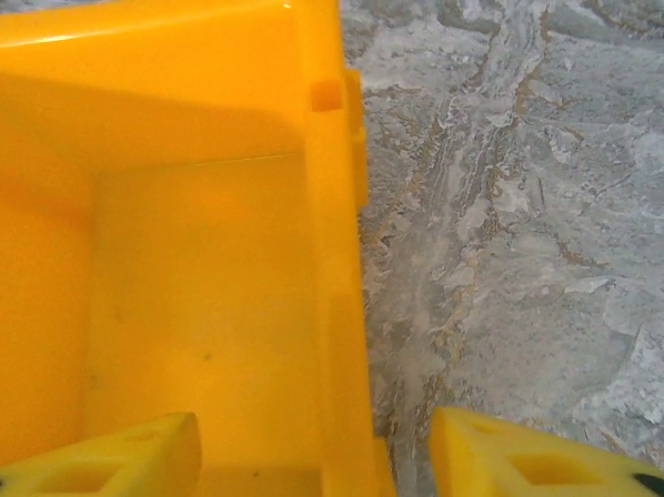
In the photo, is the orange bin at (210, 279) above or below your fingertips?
In the photo, the orange bin at (210, 279) is above the fingertips.
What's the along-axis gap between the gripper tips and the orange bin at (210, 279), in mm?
Around 81 mm to go.
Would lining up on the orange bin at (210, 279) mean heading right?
No
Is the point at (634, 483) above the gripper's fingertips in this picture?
No.
